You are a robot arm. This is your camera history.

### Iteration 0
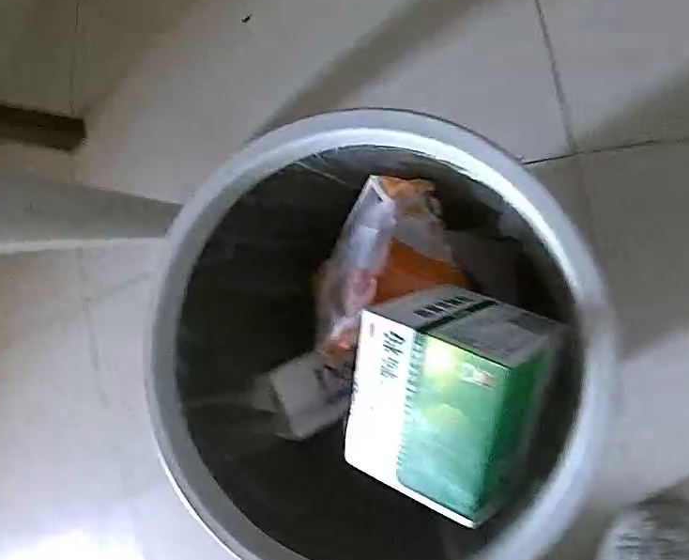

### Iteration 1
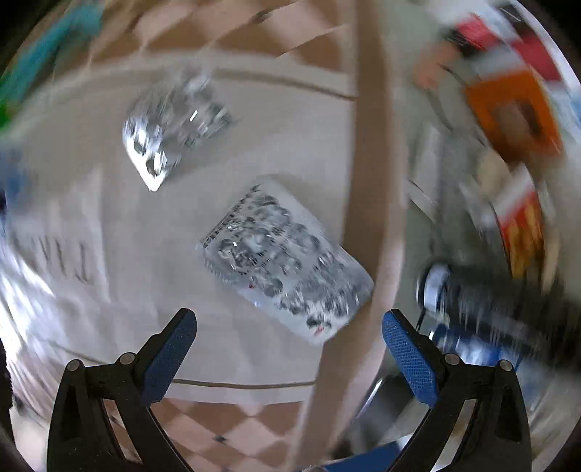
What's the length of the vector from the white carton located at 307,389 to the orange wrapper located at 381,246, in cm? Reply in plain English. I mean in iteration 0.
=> The distance of the white carton located at 307,389 from the orange wrapper located at 381,246 is about 11.4cm.
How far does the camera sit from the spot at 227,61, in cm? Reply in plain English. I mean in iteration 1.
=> The spot at 227,61 has a depth from the camera of 11.7cm.
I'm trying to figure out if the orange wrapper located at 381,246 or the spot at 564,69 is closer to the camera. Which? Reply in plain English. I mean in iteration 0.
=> Between the orange wrapper located at 381,246 and the spot at 564,69, the one that comes first in depth is the orange wrapper located at 381,246.
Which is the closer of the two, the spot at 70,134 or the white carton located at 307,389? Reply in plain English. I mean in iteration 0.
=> When the spot at 70,134 and the white carton located at 307,389 are compared by distance to the camera, the closer is the white carton located at 307,389.
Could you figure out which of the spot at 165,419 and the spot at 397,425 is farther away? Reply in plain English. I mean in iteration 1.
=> From the camera's viewpoint, the farther of the spot at 165,419 and the spot at 397,425 is the spot at 397,425.
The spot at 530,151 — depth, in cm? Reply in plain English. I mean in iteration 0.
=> From where the picture was taken, the spot at 530,151 is about 48.6cm away.
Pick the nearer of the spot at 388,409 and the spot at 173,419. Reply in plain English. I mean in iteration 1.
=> Out of the spot at 388,409 and the spot at 173,419, closest to the camera is the spot at 173,419.
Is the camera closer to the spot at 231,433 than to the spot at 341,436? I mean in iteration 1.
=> yes
